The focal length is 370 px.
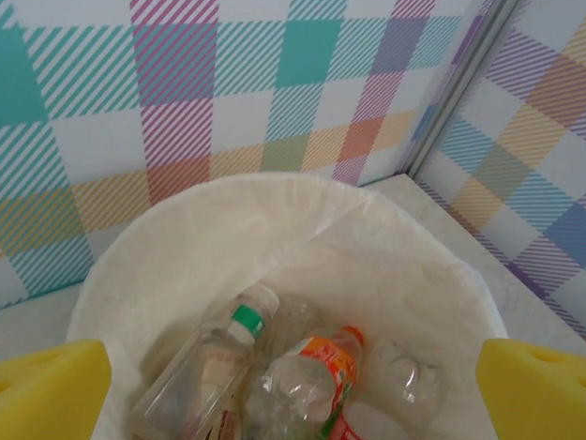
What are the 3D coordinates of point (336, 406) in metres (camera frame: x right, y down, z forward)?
(0.034, 0.149, 0.292)

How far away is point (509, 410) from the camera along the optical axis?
82mm

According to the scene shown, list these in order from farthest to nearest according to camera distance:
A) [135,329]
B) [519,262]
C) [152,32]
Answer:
[519,262]
[152,32]
[135,329]

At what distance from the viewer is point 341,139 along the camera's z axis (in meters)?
0.658

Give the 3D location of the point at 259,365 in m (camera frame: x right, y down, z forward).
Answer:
(-0.032, 0.139, 0.351)

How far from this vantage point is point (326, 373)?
0.929ft

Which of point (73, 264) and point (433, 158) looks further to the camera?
point (433, 158)

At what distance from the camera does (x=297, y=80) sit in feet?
1.646

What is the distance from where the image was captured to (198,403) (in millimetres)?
308

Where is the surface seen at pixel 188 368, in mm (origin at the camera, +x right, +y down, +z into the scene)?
(-91, 130, 321)

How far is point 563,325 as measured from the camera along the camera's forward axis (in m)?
0.653

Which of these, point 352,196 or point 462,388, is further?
point 352,196

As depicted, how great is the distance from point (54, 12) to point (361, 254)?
32.8cm

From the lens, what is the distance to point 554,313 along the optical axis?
0.666 metres

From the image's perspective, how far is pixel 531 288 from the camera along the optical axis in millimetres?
739

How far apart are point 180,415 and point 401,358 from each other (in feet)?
0.597

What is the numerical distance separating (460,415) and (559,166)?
22.55 inches

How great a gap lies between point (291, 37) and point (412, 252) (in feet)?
1.017

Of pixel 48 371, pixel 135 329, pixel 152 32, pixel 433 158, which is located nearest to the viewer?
pixel 48 371

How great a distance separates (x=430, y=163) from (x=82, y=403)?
867 millimetres

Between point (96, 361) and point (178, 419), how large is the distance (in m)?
0.243

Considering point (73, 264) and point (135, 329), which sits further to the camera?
point (73, 264)

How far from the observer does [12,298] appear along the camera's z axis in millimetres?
485
